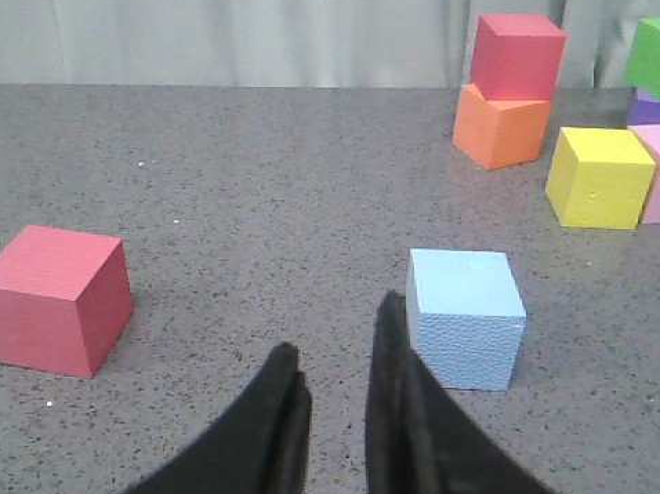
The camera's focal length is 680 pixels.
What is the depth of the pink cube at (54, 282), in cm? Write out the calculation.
Physical span ≈ 8.3 cm
Edges: (42, 369), (62, 230)
Apparent span = sqrt((62 - 42)^2 + (369 - 230)^2) = 140 px
Distance from the camera = focal length * physical span / apparent span = 680 * 8.3 / 140 = 40.3 cm
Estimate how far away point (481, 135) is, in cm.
62.9
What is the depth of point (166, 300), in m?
0.460
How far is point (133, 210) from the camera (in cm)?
54.8
